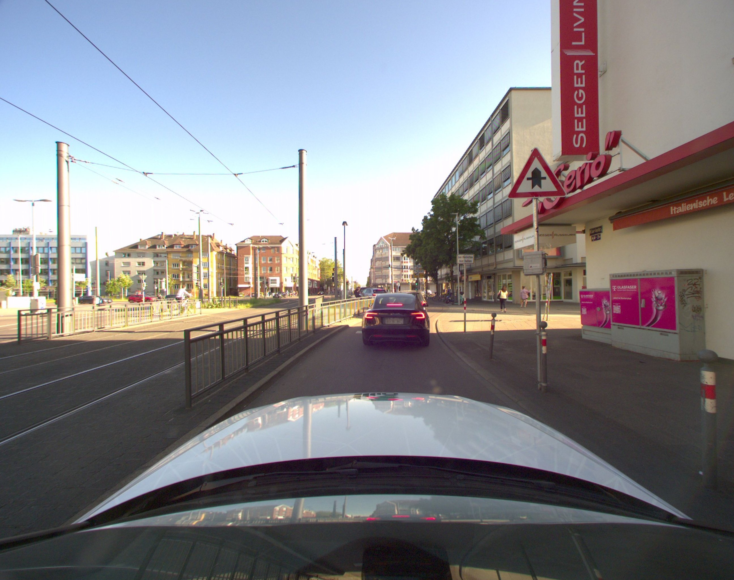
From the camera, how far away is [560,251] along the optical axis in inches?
977

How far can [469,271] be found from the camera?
37.0 metres

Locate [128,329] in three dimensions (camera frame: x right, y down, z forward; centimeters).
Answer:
(-949, 157, 1070)

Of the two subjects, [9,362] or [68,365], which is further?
[9,362]

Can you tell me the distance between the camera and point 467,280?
3804cm

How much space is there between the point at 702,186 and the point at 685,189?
22cm

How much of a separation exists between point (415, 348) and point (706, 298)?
18.6ft

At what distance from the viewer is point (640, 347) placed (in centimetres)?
591

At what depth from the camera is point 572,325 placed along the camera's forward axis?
10504 mm

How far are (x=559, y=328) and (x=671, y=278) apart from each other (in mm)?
4674

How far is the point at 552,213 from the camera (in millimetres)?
7332

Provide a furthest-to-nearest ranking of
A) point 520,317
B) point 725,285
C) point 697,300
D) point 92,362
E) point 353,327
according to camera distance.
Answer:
point 520,317
point 353,327
point 92,362
point 697,300
point 725,285

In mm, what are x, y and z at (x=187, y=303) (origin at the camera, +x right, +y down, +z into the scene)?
(-10480, 831, 15612)

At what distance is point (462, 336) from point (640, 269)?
4.51 m

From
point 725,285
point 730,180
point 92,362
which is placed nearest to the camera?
point 730,180

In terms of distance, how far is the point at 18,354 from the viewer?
668cm

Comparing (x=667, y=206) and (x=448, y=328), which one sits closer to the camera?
(x=667, y=206)

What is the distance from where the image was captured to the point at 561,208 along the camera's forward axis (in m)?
6.63

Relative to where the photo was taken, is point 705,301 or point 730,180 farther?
point 705,301

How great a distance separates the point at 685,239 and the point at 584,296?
2.43m

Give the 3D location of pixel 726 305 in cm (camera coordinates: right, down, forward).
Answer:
(628, 30, 487)

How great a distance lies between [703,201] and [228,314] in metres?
19.9

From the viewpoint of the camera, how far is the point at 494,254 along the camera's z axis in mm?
29514
